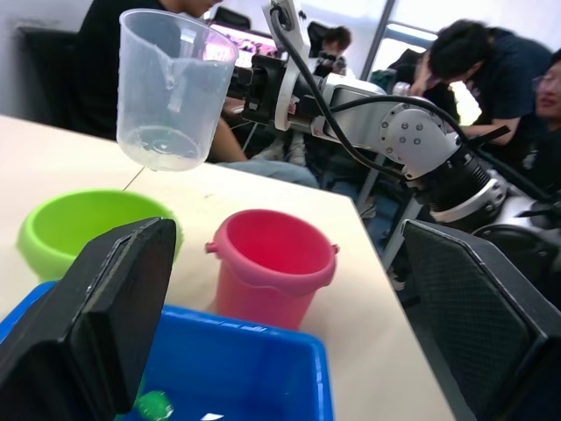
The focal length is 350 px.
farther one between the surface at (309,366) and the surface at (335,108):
the surface at (335,108)
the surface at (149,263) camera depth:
76 millimeters
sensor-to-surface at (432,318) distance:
82 millimeters
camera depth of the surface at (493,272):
66 millimeters
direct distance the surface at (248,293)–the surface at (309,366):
84 millimeters
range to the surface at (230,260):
280 millimeters
